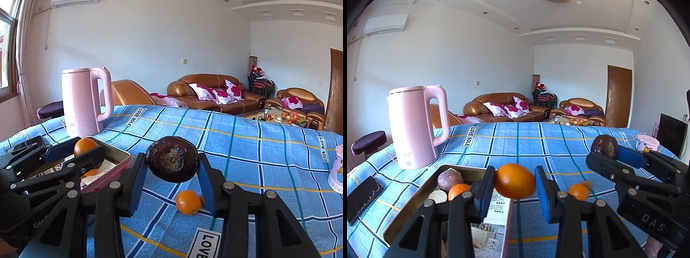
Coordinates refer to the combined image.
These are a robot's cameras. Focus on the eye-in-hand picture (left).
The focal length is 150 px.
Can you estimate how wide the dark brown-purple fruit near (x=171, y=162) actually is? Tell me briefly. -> For the dark brown-purple fruit near (x=171, y=162), the width is 4.1 cm.
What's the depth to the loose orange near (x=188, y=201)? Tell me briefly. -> The loose orange near (x=188, y=201) has a depth from the camera of 17.7 cm.
